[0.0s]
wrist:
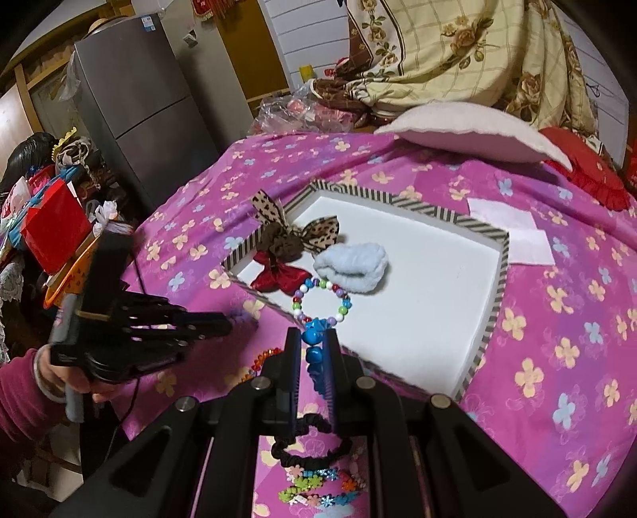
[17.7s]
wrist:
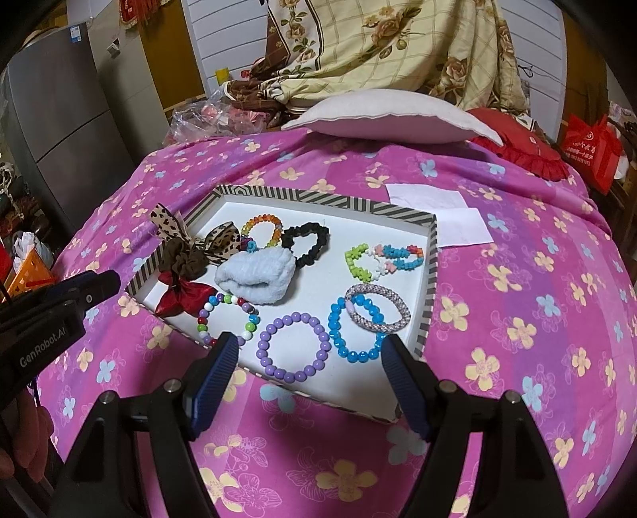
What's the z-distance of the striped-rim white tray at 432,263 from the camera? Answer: The striped-rim white tray at 432,263 sits 0.217 m from the camera.
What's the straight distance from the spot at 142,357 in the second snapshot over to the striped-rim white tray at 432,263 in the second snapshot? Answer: Straight-line distance, the spot at 142,357 in the second snapshot to the striped-rim white tray at 432,263 in the second snapshot: 0.335 m.
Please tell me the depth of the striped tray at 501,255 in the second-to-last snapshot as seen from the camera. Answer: Judging by eye, the striped tray at 501,255 in the second-to-last snapshot is 0.235 m from the camera.
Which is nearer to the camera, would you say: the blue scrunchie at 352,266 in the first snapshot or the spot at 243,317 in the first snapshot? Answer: When the blue scrunchie at 352,266 in the first snapshot and the spot at 243,317 in the first snapshot are compared by distance to the camera, the closer is the blue scrunchie at 352,266 in the first snapshot.
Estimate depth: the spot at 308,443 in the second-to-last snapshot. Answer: Measured from the camera, the spot at 308,443 in the second-to-last snapshot is 0.187 m away.
